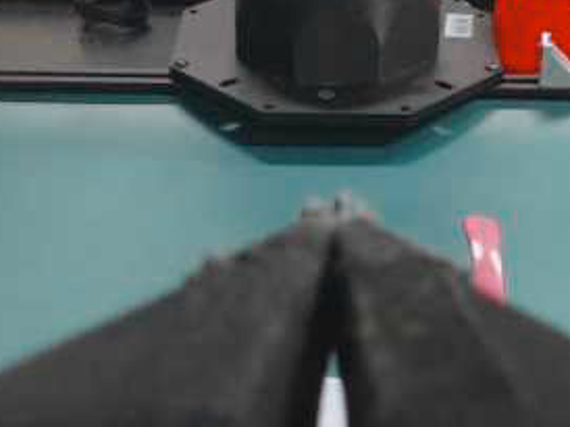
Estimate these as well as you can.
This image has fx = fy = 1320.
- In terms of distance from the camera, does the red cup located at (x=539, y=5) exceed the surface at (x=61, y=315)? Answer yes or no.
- yes
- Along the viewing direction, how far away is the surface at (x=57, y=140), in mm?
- around 774mm
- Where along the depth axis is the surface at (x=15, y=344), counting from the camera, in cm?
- around 61.5cm
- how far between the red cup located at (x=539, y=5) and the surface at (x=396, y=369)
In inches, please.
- around 30.8in
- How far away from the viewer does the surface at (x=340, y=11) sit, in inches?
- around 29.3in
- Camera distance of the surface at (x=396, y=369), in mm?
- around 78mm
